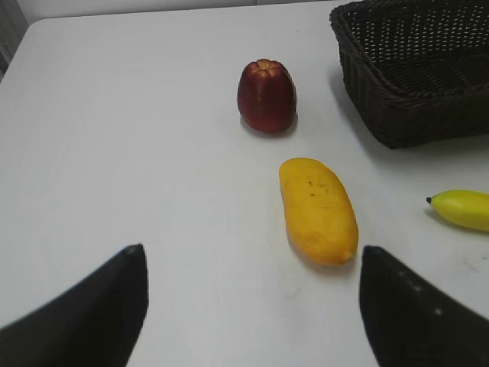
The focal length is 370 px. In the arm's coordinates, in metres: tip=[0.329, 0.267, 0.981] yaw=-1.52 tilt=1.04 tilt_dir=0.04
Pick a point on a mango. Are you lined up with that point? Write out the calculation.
Mango: at (318, 210)
Going straight down, the gripper lands: below the image
Offset right in the image: about 0.067 m
Offset up in the image: about 0.134 m
Image right, in the arm's axes = (cos(yaw), sin(yaw)) = (cos(-1.52), sin(-1.52)) = (0.051, -0.999)
Image up, in the arm's axes = (-sin(yaw), cos(yaw)) = (0.999, 0.051)
Move = offset right * image right + offset up * image up = 0.067 * (0.051, -0.999) + 0.134 * (0.999, 0.051) = (0.137, -0.060) m
Goal = tip + move = (0.329, 0.267) + (0.137, -0.060) = (0.466, 0.207) m
Length of the move = sqrt(0.137^2 + (-0.060)^2) = 0.150 m
Lined up (within 0.02 m)? 0.150 >= 0.02, so no
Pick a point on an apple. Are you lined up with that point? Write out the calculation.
Apple: at (267, 98)
Going straight down, the gripper lands: below the image
Offset right in the image: about 0.025 m
Offset up in the image: about 0.296 m
Image right, in the arm's axes = (cos(yaw), sin(yaw)) = (cos(-1.52), sin(-1.52)) = (0.051, -0.999)
Image up, in the arm's axes = (-sin(yaw), cos(yaw)) = (0.999, 0.051)
Move = offset right * image right + offset up * image up = 0.025 * (0.051, -0.999) + 0.296 * (0.999, 0.051) = (0.297, -0.010) m
Goal = tip + move = (0.329, 0.267) + (0.297, -0.010) = (0.626, 0.257) m
Length of the move = sqrt(0.297^2 + (-0.010)^2) = 0.297 m
Lined up (within 0.02 m)? 0.297 >= 0.02, so no
